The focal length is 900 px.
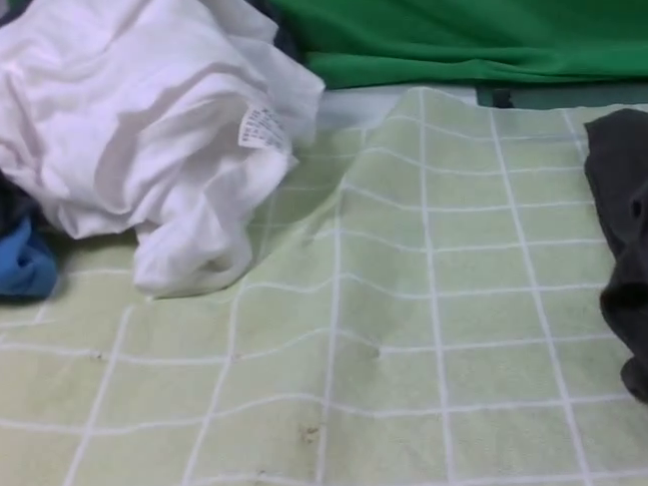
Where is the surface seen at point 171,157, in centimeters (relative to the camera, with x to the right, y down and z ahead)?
(-7.3, -4.1, 45.3)

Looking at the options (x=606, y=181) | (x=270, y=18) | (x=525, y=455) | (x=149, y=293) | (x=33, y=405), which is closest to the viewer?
(x=525, y=455)

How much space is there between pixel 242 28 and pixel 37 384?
0.866ft

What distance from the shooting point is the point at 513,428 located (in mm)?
334

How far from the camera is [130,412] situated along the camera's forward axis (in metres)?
0.36

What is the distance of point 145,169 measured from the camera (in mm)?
452

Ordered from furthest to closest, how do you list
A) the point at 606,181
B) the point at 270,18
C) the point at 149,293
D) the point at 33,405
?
the point at 270,18 > the point at 606,181 > the point at 149,293 > the point at 33,405

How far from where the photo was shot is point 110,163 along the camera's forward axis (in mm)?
450

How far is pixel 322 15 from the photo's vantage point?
0.63 m

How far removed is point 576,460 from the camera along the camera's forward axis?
316mm

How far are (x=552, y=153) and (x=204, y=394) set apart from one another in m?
0.27

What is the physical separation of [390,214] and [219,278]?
0.313ft

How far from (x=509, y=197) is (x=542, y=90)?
149 mm

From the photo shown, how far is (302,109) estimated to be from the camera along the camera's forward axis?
0.54 metres

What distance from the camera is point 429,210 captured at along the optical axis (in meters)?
0.48

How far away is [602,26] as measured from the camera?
24.26 inches

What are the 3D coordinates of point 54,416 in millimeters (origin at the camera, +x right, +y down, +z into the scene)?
(-104, 68, 366)

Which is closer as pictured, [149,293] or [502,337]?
[502,337]

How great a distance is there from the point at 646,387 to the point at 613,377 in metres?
0.03

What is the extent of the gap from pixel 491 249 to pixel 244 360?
13.8 cm

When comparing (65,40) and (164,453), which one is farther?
(65,40)

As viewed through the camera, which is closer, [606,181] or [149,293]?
[149,293]

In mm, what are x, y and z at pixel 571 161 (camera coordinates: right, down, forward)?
(143, -47, 514)
